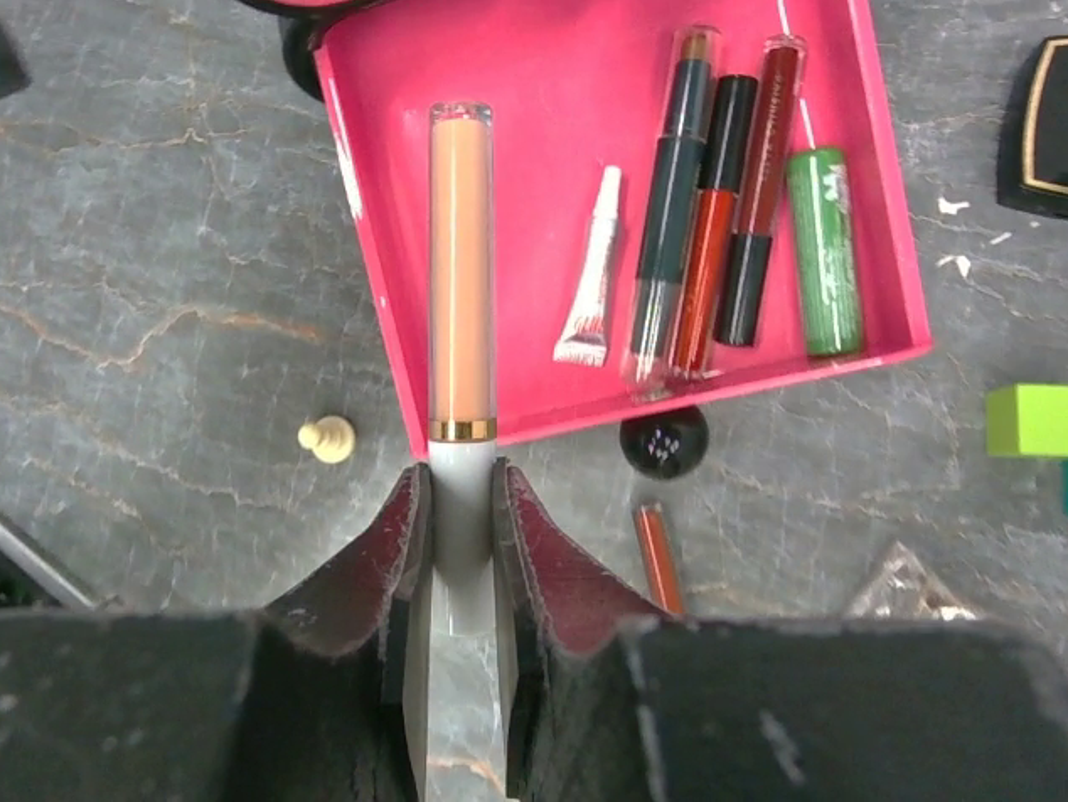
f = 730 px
Question: how wide is the peach tube at [459, 331], more than 3 centimeters?
Answer: No

Question: What's the camera depth reading for the green tube at [831, 305], in centimeters? Just the number.
Answer: 24.2

Question: What is the maximum extent of the peach tube at [459, 331], in centimeters? Just the number.
Answer: 10.5

Question: Please report the distance between the lens and the peach tube at [459, 331]. (in centimeters) Just the number.
Answer: 14.1

